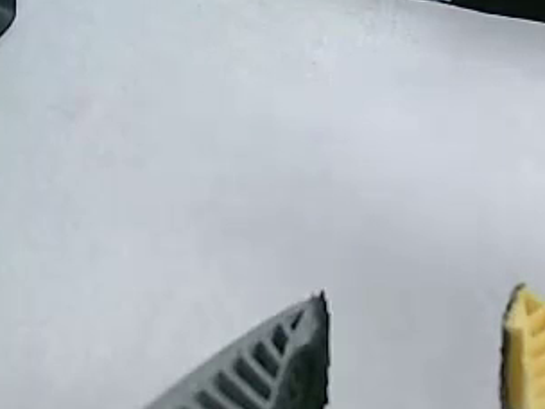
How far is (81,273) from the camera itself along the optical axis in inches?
12.78

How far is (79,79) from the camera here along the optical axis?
0.424 m

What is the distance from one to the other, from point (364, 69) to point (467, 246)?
5.50 inches

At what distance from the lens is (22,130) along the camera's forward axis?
1.286ft

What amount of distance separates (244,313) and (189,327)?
0.067 ft

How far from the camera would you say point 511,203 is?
0.350m

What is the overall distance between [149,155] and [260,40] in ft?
0.371

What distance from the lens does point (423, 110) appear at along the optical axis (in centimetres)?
40.3

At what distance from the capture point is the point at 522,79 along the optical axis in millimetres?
424

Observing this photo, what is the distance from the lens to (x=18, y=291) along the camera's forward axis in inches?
12.54

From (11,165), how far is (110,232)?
6.4cm

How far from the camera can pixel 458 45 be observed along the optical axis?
449mm

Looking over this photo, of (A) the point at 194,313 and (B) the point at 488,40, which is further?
(B) the point at 488,40

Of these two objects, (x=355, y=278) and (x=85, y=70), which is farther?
(x=85, y=70)

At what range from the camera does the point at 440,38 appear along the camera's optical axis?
45.6 centimetres

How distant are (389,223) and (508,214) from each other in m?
0.053

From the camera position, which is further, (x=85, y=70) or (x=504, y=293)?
(x=85, y=70)

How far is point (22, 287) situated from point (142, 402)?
72mm

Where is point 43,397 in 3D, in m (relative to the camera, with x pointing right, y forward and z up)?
(-0.073, 0.284, -0.062)

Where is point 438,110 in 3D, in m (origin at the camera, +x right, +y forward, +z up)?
(0.084, 0.403, 0.048)

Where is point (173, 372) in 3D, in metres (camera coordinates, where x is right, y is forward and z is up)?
(-0.033, 0.290, -0.057)
